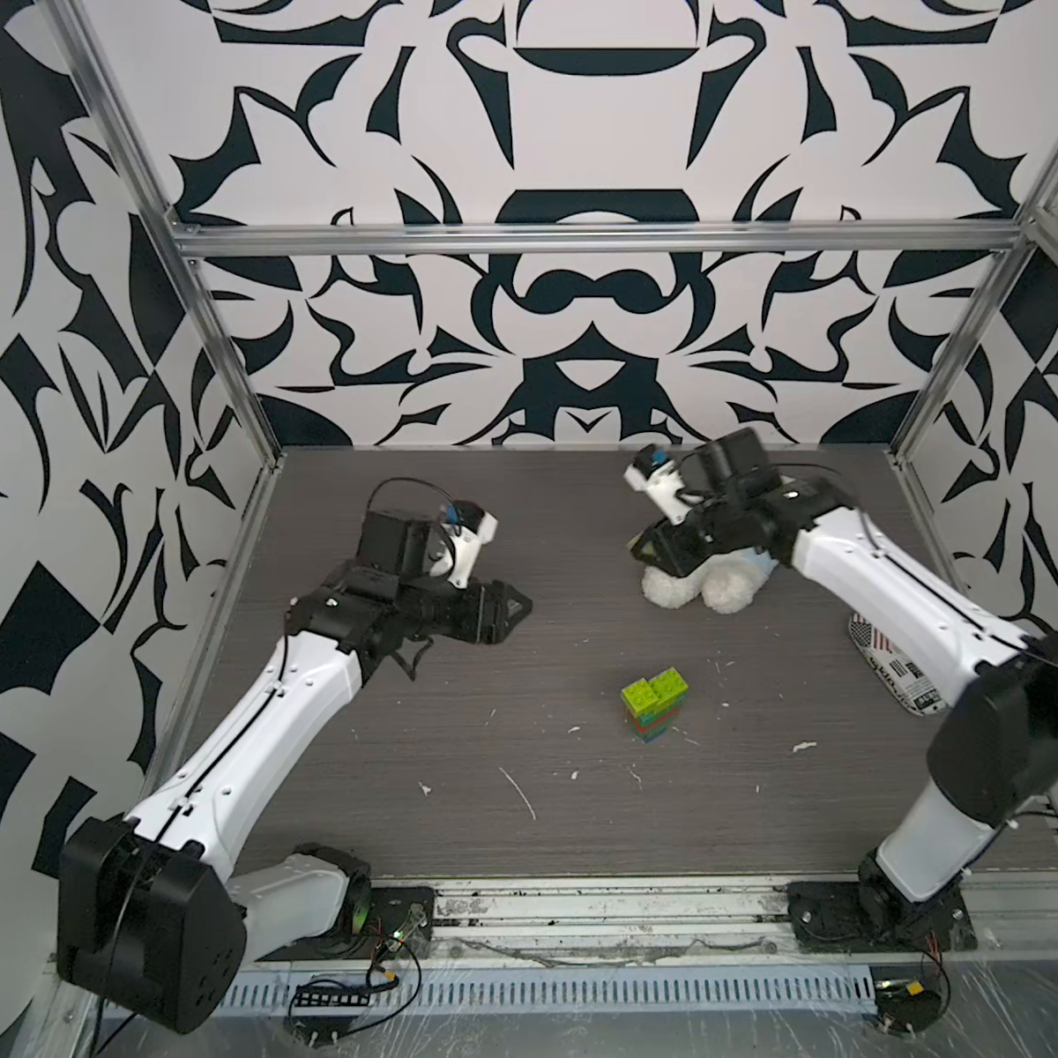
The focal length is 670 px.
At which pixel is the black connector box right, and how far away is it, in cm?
(904, 1009), 72.8 cm
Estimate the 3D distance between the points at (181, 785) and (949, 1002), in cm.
78.3
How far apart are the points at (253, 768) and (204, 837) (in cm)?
5.0
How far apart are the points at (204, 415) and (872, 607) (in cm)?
99.0
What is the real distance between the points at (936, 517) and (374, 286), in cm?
103.6
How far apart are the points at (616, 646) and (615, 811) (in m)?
0.235
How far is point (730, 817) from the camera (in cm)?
83.8
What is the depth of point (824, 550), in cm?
56.7
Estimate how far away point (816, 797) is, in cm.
85.0
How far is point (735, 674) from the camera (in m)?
0.954
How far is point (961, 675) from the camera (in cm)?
47.3
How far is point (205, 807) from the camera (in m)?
0.426
